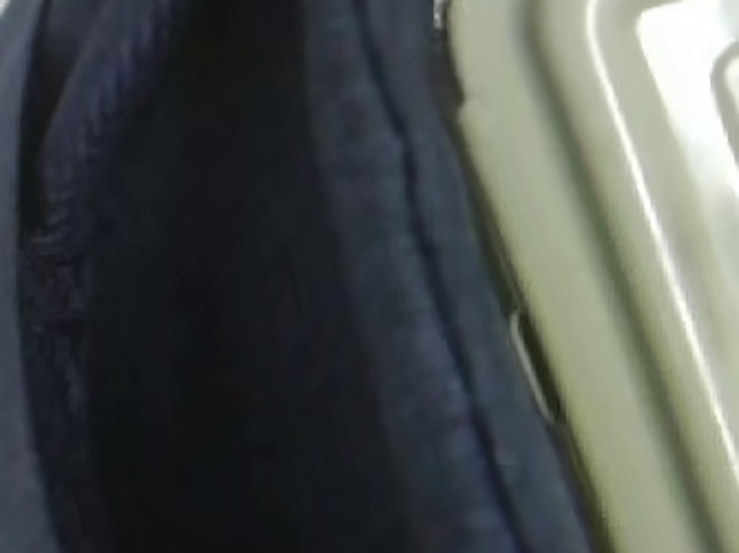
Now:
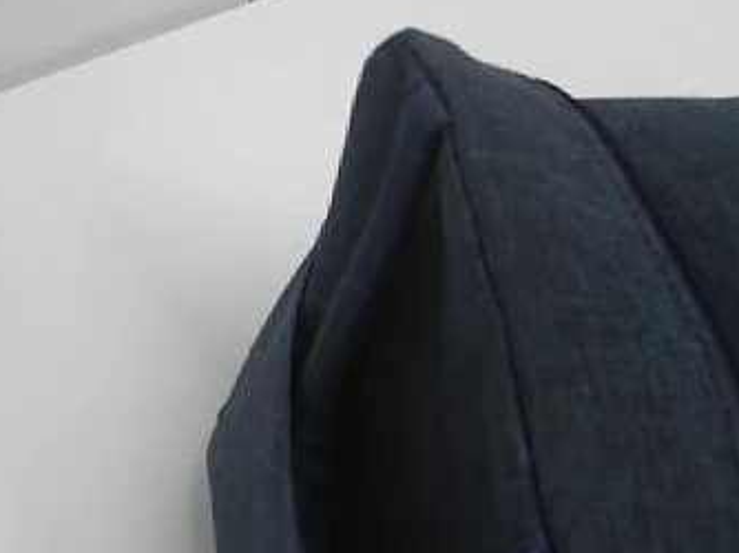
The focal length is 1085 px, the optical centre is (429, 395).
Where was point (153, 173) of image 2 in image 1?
out of view
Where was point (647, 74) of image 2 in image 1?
out of view
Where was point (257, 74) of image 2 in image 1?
out of view
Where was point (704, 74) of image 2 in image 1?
out of view
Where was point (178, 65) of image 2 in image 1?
out of view
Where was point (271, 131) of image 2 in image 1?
out of view
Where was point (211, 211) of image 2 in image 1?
out of view
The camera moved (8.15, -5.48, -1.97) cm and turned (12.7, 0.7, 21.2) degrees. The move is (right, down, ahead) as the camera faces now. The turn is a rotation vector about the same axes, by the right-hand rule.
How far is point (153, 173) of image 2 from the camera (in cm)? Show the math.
In image 1: out of view, so can't triangulate
Depth ≈ 46.3 cm
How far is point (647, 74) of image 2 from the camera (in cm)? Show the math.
In image 1: out of view, so can't triangulate
Depth ≈ 54.3 cm
